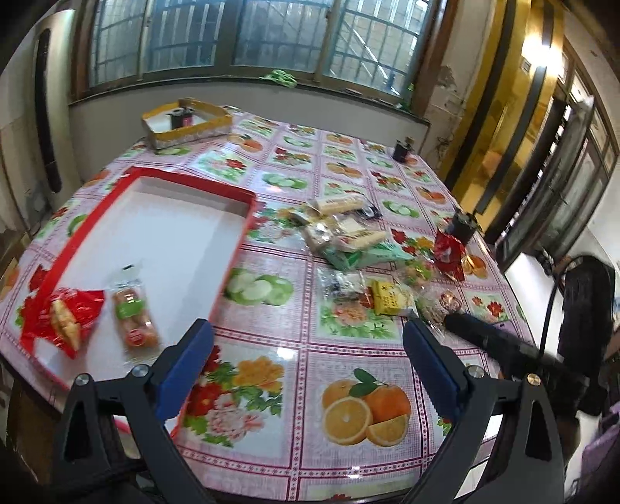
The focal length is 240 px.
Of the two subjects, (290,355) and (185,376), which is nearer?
(185,376)

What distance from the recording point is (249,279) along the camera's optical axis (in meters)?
0.26

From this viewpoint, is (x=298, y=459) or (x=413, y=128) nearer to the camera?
(x=298, y=459)

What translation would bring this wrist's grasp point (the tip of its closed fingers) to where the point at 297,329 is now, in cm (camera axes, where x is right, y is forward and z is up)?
(-1.0, 10.1, -3.9)

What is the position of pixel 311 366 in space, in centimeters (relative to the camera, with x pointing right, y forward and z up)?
(0.4, 20.3, -10.2)

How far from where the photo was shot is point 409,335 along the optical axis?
10.2cm

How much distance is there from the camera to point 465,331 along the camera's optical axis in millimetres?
133

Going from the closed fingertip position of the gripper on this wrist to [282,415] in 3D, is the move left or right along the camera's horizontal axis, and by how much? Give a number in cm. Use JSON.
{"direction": "left", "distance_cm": 2.0}

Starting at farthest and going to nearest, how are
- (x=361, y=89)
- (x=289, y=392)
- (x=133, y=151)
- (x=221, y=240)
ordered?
(x=361, y=89)
(x=133, y=151)
(x=221, y=240)
(x=289, y=392)

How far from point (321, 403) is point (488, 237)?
82.04 inches

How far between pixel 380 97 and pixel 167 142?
137.8 centimetres

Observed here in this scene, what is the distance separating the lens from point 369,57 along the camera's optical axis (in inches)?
44.67

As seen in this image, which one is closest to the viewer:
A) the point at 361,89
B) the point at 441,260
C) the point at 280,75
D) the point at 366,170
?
the point at 441,260

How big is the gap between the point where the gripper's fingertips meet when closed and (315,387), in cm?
10.0

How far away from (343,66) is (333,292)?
158.6 cm

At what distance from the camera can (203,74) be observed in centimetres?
107.6

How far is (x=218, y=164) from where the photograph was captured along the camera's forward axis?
15.48 inches

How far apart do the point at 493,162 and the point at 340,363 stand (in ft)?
5.08

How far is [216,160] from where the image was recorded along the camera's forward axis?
39.7 cm

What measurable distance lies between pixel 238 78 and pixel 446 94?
1.29 meters

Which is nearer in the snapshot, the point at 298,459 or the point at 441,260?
the point at 298,459

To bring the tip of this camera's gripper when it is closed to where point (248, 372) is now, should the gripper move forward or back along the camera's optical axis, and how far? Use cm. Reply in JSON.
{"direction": "forward", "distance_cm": 5.6}

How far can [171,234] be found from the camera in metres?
0.25

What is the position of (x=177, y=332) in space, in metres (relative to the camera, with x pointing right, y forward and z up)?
(-0.115, 0.182, -0.068)

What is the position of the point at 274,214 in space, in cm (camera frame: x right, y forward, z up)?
(-5.0, 35.6, 6.3)

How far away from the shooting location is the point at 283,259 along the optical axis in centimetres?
29.6

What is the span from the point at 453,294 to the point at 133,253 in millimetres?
430
